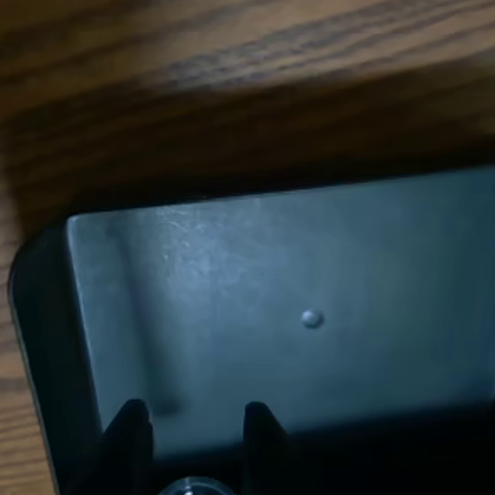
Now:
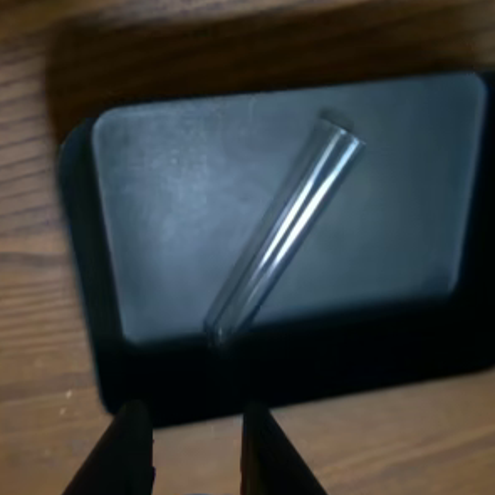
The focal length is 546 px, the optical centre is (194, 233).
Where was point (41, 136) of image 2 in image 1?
[2, 244]
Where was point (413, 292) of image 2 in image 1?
[451, 402]
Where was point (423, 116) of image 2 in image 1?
[457, 205]
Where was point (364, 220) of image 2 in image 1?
[391, 325]
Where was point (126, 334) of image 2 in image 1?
hidden
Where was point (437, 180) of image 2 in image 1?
[475, 276]
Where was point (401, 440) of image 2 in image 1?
out of view
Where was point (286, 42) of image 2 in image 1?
[290, 128]
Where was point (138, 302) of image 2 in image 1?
hidden
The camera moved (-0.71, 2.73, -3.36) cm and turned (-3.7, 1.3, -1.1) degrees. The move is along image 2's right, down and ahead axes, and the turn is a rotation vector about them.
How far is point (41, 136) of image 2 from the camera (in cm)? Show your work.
Same point in image 1: (2, 244)
Lens distortion: small
With the camera's turn undone = (2, 244) rotated by (3.7, -1.3, 1.1) degrees = (-12, 205)
Disparity in y = 205 - 136 = 69 px
Pixels from centre = 205 - 233 = -28 px
Depth = (focal length * move down - pixels from centre * move ahead) / disparity = (546 * 2.73 - (-28) * (-3.36)) / 69 = (1490.58 - 94.08) / 69 = 1396.5 / 69 = 20.2 cm
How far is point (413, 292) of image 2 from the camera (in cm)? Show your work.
Same point in image 1: (451, 402)
Lens distortion: small
With the camera's turn undone = (451, 402) rotated by (3.7, -1.3, 1.1) degrees = (429, 367)
Disparity in y = 367 - 292 = 75 px
Pixels from centre = 367 - 233 = 134 px
Depth = (focal length * move down - pixels from centre * move ahead) / disparity = (546 * 2.73 - 134 * (-3.36)) / 75 = (1490.58 - (-450.24)) / 75 = 1940.82 / 75 = 25.9 cm
